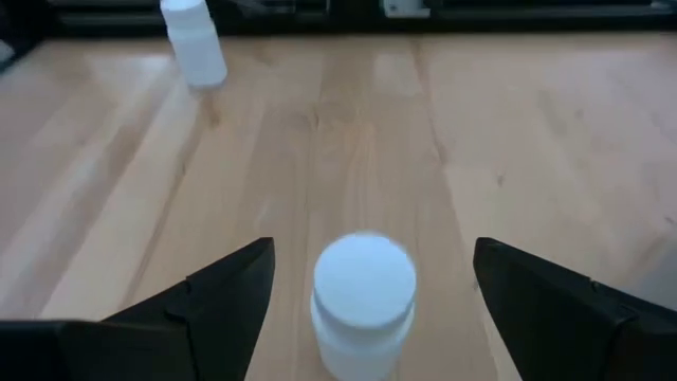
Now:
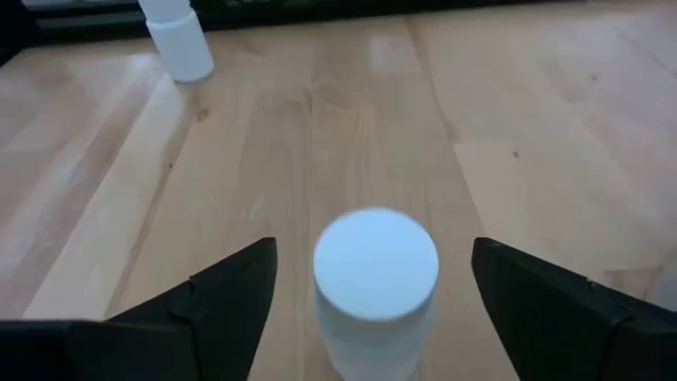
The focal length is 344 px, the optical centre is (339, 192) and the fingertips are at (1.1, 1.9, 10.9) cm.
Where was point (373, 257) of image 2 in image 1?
[363, 273]
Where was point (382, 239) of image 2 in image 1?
[371, 259]
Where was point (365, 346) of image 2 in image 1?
[353, 346]
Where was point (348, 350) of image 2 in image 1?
[339, 353]
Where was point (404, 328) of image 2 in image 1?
[386, 335]
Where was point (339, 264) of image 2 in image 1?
[336, 276]
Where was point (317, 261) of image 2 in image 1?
[318, 273]
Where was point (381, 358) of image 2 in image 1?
[366, 357]
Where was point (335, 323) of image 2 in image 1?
[330, 326]
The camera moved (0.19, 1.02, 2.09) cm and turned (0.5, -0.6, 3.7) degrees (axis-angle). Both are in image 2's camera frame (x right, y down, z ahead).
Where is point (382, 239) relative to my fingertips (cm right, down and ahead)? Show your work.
Same point in image 1: (371, 259)
Lens distortion: small
With the camera's turn undone = (371, 259) rotated by (-0.5, 0.6, -3.7) degrees = (379, 260)
Parallax in y = 260 - 239 = 21 px
Pixels from centre = 260 - 192 = 68 px
Depth = (focal length * move down - pixels from centre * move ahead) / parallax = (344 * 1.02 - 68 * 2.09) / 21 = (350.88 - 142.12) / 21 = 208.76 / 21 = 9.9 cm
Right of the camera = (x - centre x) * depth / focal length = (382 - 339) * 9.9 / 344 = 1.2 cm
Down from the camera = (y - centre y) * depth / focal length = (239 - 192) * 9.9 / 344 = 1.4 cm
From the fingertips = (right, down, depth) - fingertips = (1.2, 1.4, 9.9) - (1.1, 1.9, 10.9) = (0.1, -0.5, -1.0) cm
Between the fingers? yes
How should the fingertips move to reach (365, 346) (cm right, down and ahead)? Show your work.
Same point in image 1: (353, 346)
Lens distortion: small
With the camera's turn undone = (353, 346) rotated by (-0.5, 0.6, -3.7) degrees = (367, 348)
Parallax in x = 367 - 365 = 2 px, too small to triangulate
Depth ~ 9.6 cm
Right of the camera = (x - centre x) * depth / focal length = (365 - 339) * 9.6 / 344 = 0.7 cm
Down from the camera = (y - centre y) * depth / focal length = (346 - 192) * 9.6 / 344 = 4.3 cm
From the fingertips = (right, down, depth) - fingertips = (0.7, 4.3, 9.6) - (1.1, 1.9, 10.9) = (-0.4, 2.4, -1.3) cm
Between the fingers? no
